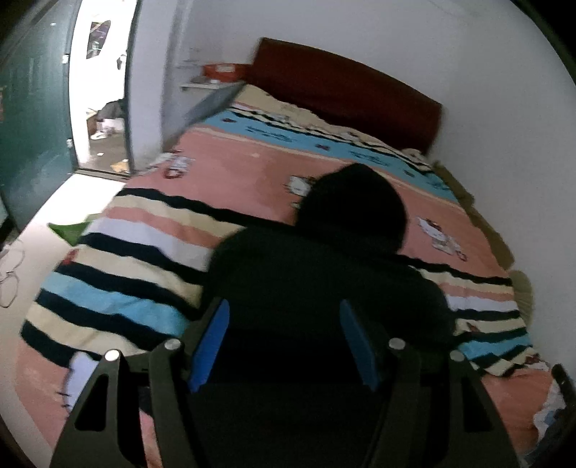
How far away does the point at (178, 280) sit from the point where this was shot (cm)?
~33.5cm
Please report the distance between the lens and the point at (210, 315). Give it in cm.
~10.1cm
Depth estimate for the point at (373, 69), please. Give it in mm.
~1117mm
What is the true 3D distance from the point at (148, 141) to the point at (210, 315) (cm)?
~135.6cm
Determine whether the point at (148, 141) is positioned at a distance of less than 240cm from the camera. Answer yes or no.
yes
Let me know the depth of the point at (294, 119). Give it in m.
~1.219m
